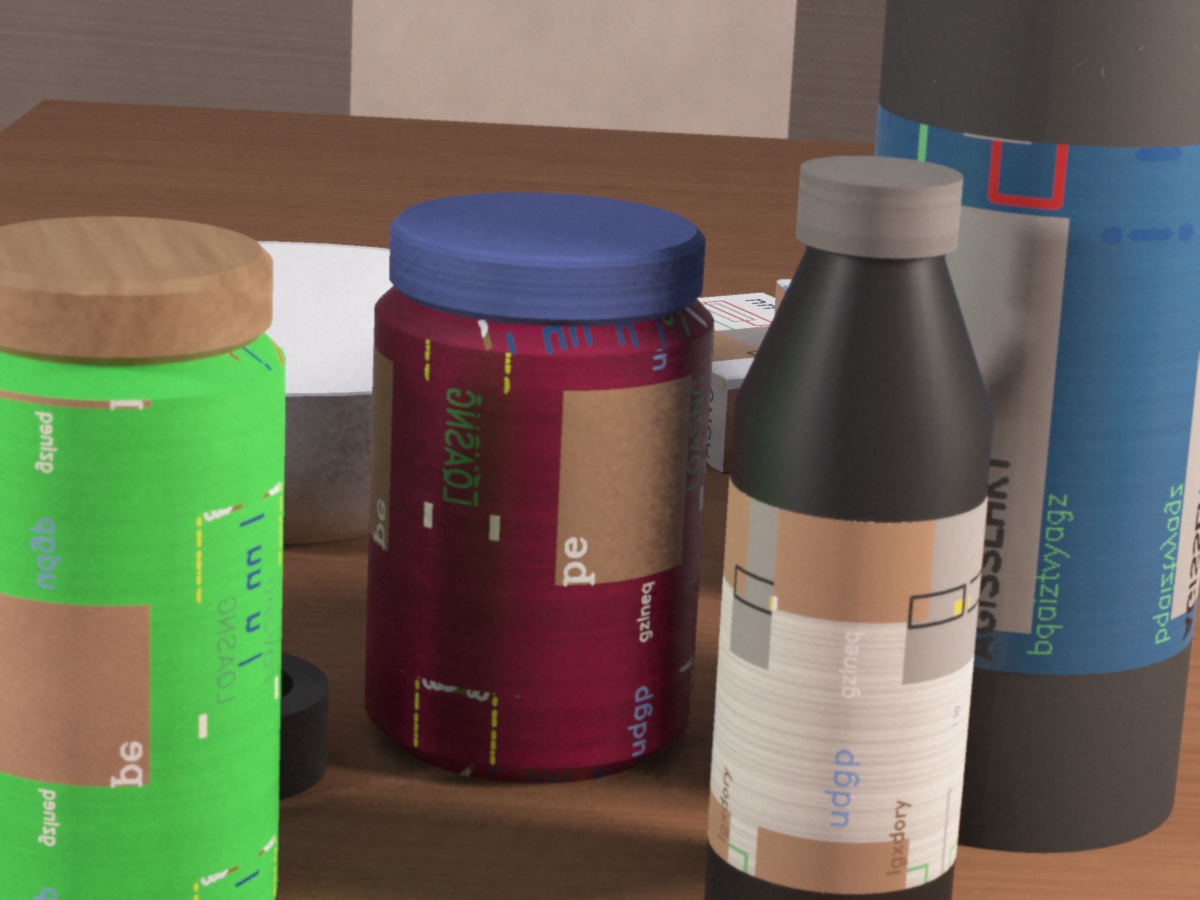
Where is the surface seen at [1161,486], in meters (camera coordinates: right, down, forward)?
(0.115, 0.007, 0.599)

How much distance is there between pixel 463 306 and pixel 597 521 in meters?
0.053

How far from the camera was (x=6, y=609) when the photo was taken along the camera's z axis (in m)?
0.519

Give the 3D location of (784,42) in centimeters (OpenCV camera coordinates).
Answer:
(13.7, -30.2, 217.2)

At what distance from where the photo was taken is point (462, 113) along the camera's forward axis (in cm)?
219.7

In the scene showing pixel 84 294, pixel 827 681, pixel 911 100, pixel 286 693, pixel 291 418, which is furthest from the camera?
pixel 291 418

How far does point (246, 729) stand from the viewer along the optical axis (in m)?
0.538

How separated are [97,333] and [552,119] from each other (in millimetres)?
1708

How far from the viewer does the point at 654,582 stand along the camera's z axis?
62.9cm

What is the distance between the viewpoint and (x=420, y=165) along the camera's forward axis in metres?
1.299

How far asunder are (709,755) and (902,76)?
6.40 inches

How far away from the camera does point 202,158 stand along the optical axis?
129.2 cm

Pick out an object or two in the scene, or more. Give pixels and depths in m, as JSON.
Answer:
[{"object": "bottle", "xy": [852, 556], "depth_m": 0.536}]

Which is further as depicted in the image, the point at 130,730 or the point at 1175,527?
the point at 1175,527

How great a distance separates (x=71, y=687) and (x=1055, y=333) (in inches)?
8.09

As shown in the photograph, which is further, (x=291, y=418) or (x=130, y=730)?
(x=291, y=418)

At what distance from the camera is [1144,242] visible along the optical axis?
1.900 ft

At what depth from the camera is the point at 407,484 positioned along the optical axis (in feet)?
2.049
